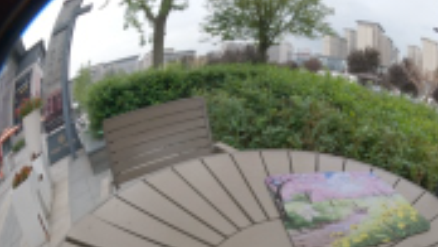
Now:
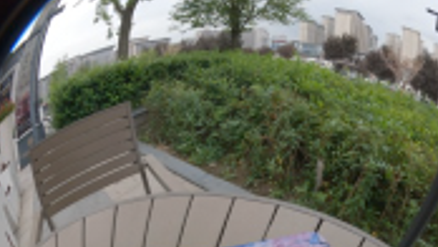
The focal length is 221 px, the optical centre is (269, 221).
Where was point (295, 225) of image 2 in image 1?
[358, 169]
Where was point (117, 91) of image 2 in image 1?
[157, 97]
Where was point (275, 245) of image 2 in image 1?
[350, 174]
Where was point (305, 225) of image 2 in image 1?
[364, 169]
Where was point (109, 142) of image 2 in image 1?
[185, 126]
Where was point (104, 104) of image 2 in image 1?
[144, 107]
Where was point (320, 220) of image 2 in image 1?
[371, 169]
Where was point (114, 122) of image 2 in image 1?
[190, 110]
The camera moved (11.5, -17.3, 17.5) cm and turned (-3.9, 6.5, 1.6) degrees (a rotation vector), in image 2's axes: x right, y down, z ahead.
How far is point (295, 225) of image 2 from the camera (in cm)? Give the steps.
In image 1: (358, 169)
Lens distortion: too large to triangulate
Estimated depth ≈ 33.4 cm
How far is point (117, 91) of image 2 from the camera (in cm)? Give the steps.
In image 1: (157, 97)
Lens distortion: too large to triangulate
Estimated depth ≈ 207.7 cm
